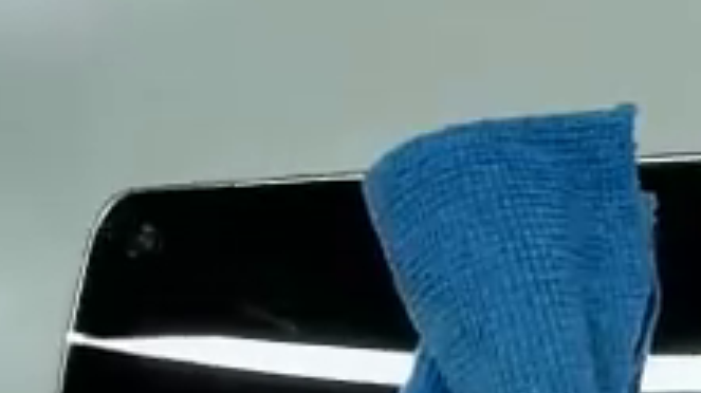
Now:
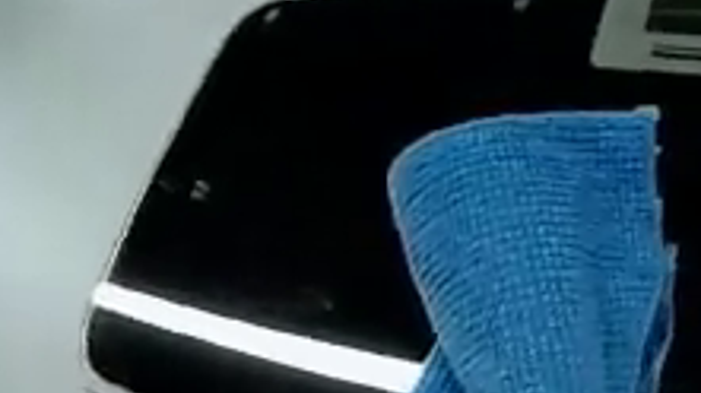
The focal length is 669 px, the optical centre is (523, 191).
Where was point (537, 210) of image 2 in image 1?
moved
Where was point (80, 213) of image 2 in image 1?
out of view
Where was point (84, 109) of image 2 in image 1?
out of view
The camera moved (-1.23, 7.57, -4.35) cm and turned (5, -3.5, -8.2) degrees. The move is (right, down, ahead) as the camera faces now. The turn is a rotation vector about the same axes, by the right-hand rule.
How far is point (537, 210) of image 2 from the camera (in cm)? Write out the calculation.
In image 1: it moved, so can't triangulate
Depth by eye ≈ 11.5 cm
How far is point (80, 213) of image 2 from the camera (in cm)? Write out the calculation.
In image 1: out of view, so can't triangulate
Depth by eye ≈ 21.9 cm
